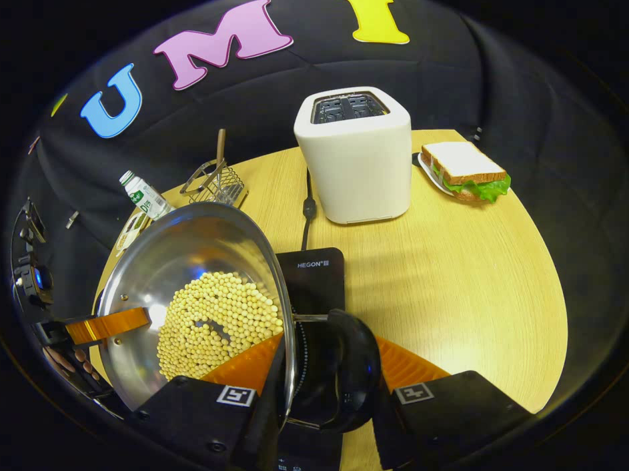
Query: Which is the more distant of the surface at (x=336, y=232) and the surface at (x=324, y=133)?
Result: surface at (x=336, y=232)
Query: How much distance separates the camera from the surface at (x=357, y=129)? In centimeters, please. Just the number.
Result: 17
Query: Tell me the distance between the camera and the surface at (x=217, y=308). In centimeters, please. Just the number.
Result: 19
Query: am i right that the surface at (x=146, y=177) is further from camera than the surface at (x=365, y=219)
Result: yes
